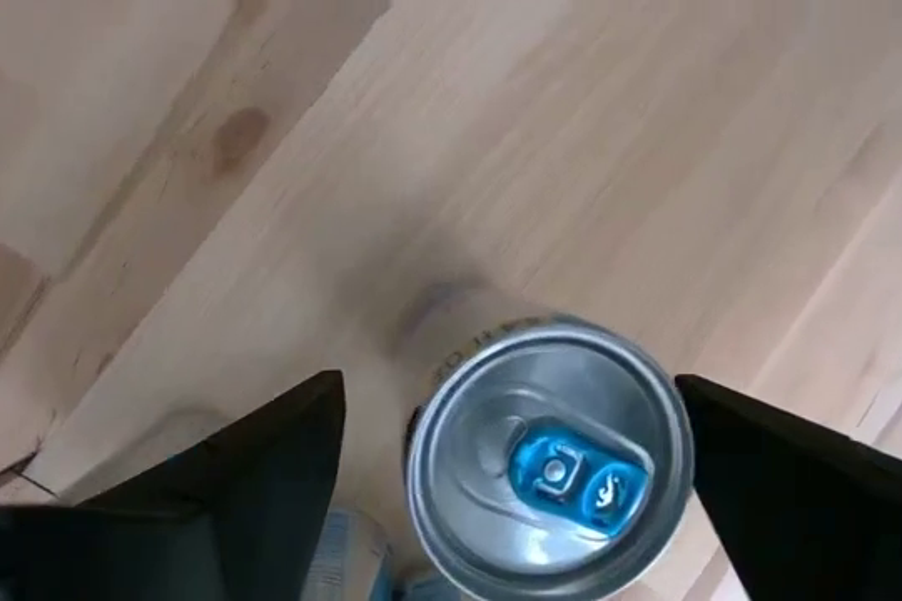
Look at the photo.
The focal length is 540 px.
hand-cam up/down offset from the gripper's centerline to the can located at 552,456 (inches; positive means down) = +0.2
